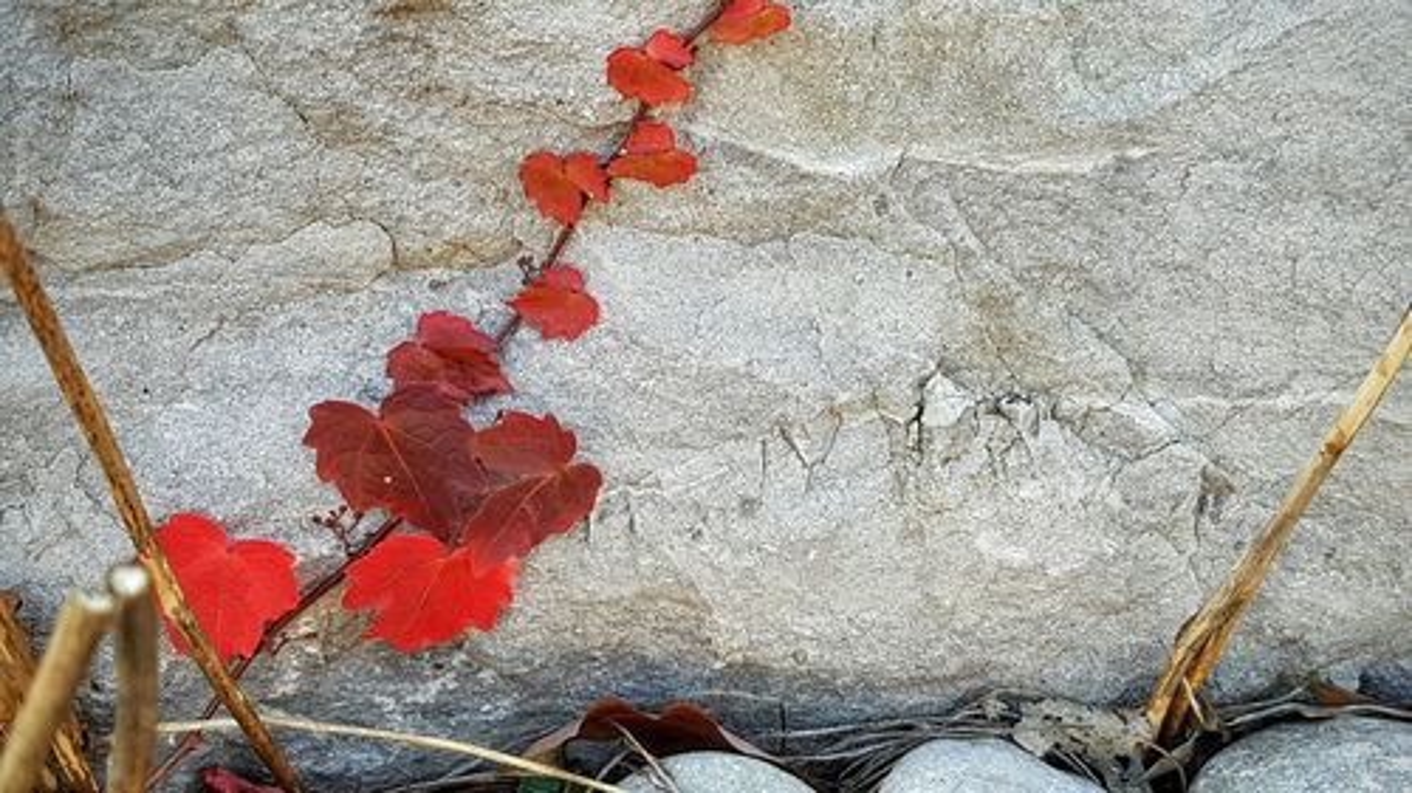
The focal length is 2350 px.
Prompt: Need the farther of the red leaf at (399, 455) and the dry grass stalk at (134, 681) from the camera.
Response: red leaf

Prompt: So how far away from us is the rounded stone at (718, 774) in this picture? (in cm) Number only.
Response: 68.7

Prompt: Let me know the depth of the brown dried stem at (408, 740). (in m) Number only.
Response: 0.672

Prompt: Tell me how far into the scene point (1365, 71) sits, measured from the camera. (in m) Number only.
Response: 0.691

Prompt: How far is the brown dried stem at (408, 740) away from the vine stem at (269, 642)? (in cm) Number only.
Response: 6.0

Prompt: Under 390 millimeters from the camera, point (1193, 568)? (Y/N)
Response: N.

